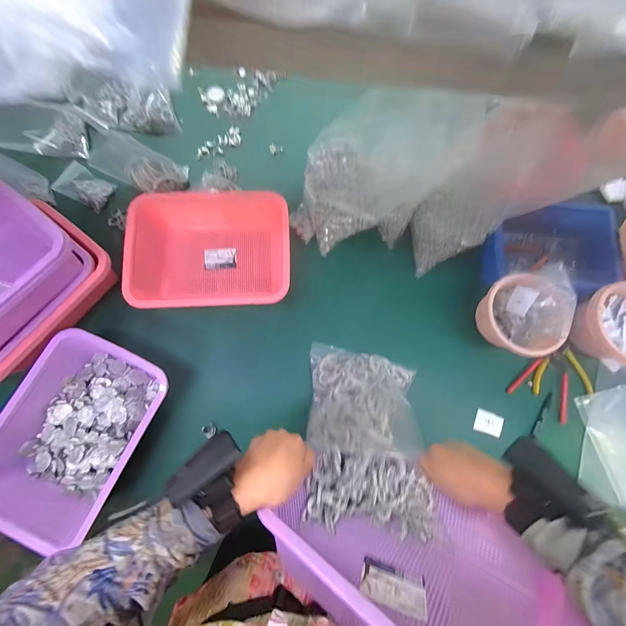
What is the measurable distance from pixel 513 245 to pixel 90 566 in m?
0.847

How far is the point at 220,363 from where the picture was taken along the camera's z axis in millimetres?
552

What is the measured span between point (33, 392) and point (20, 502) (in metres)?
0.211

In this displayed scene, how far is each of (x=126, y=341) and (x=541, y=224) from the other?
93.3cm

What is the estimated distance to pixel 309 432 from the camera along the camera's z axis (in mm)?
406

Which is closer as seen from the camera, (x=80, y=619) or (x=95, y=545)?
(x=80, y=619)

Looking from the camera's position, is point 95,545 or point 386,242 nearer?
point 95,545

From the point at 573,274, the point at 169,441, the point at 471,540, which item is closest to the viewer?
the point at 471,540

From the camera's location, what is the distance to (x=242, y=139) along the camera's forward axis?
0.654 meters

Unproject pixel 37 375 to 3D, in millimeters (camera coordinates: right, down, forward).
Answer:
(-477, 109, 467)

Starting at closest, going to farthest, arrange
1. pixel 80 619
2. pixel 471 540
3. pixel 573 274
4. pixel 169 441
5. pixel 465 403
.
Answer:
1. pixel 80 619
2. pixel 471 540
3. pixel 169 441
4. pixel 465 403
5. pixel 573 274

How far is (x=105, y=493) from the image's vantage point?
1.397ft

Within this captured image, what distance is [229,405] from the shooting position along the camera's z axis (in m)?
0.557

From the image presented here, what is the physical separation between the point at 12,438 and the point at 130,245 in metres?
0.387

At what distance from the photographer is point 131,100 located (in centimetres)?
64.7

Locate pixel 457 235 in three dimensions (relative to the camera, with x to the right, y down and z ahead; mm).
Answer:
(283, -153, 530)

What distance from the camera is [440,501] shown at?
0.361 meters

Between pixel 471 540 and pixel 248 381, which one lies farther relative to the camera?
pixel 248 381

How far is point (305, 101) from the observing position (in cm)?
65.9

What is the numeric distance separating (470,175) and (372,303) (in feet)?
1.018

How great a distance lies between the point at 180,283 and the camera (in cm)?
57.2

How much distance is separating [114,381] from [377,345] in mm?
546

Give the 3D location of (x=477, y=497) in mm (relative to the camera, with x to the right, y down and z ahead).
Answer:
(183, 206, 301)
